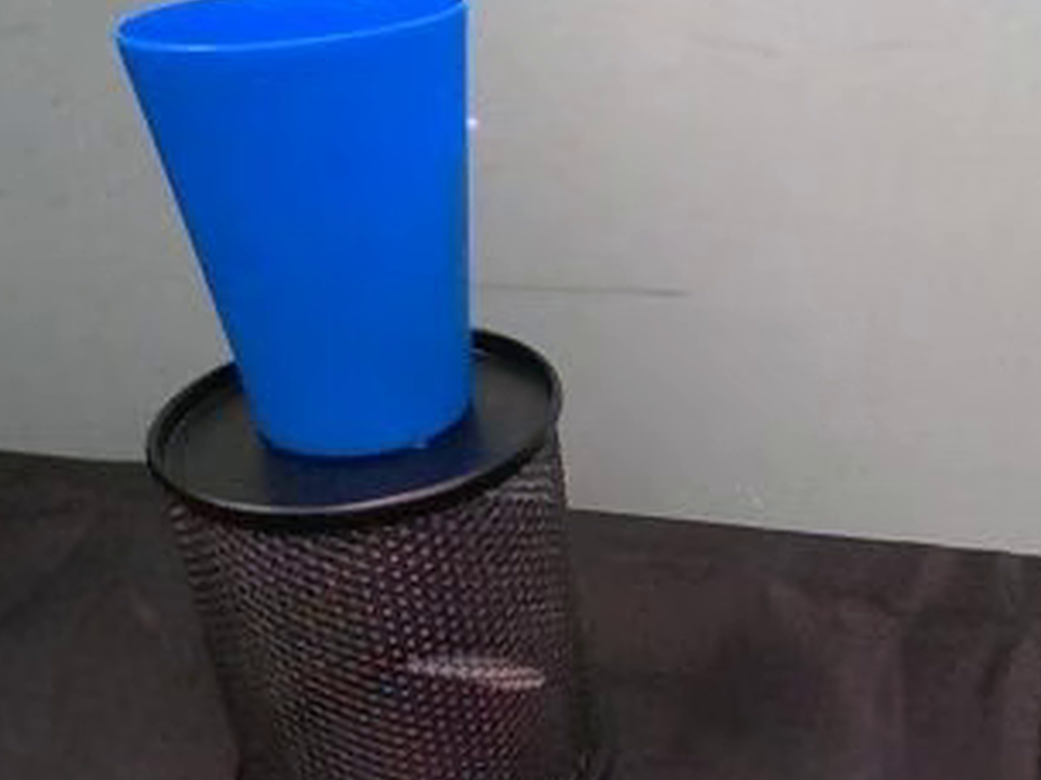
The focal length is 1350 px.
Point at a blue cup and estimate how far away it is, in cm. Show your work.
Pixel: (303, 107)
Edges: (187, 222), (464, 216)
Size in pixels = √((464 - 187)² + (222 - 216)²) = 277 px
Physical size ≈ 5.0 cm
Depth = focal length · physical size / size in pixels = 1350 · 5.0 / 277 = 24.4 cm
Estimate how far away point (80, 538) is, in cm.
42.4
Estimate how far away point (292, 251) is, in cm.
23.9
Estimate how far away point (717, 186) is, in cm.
68.7
